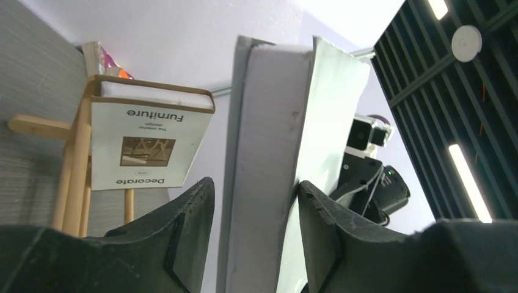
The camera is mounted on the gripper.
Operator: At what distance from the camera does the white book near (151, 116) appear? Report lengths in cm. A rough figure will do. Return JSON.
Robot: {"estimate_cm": 36}
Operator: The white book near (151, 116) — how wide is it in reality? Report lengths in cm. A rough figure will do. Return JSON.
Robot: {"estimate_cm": 15}
